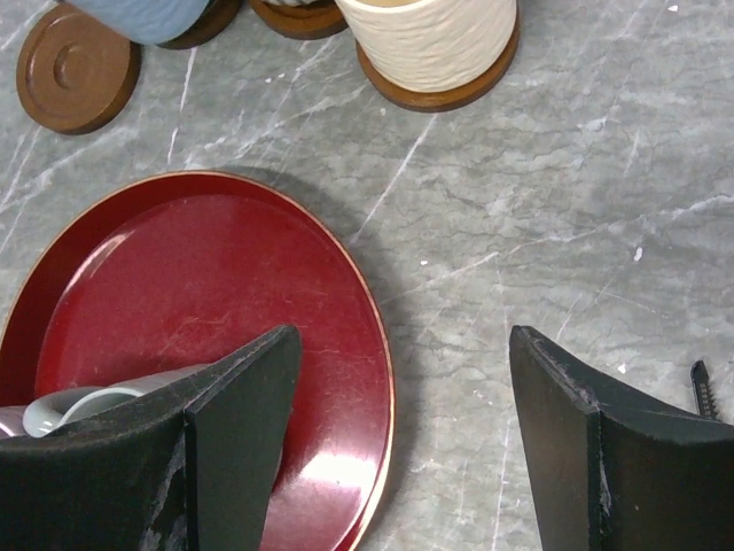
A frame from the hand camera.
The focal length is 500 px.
Query: Distance from the end of the fingers to the brown coaster located at (78, 69), please. Give it in cm. No need to be exact. Just the number.
Result: 41
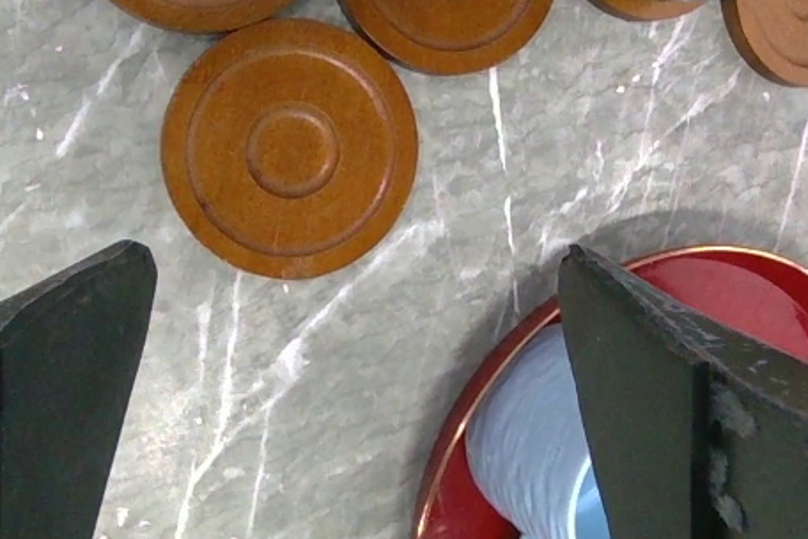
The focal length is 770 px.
Query: Distance from the end of the fingers to the red tray located at (752, 289), please. Give it in cm. No need to be exact. Just the number.
Result: 34
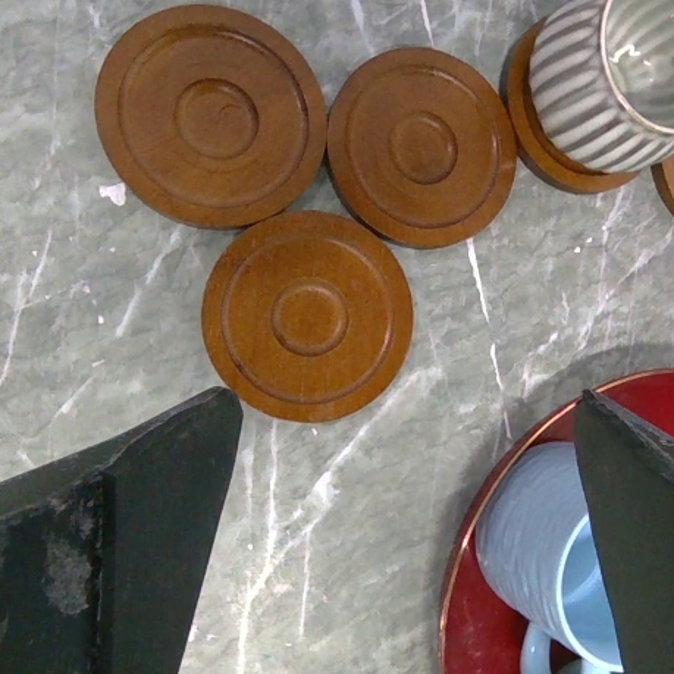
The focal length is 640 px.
Query: Distance from the end of the fingers to the light blue mug located at (536, 538), please. Give it in cm. No need to be exact. Just the number.
Result: 19
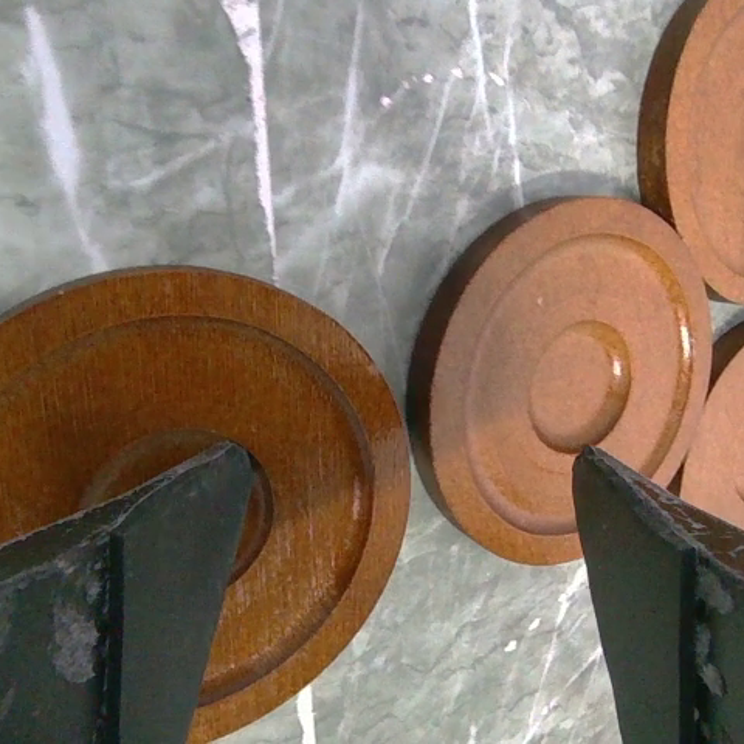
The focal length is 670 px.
Query: Distance from the end of the fingers to the coaster located at (563, 352), please. Give it in cm. No need to be exact. Just the number.
Result: 7
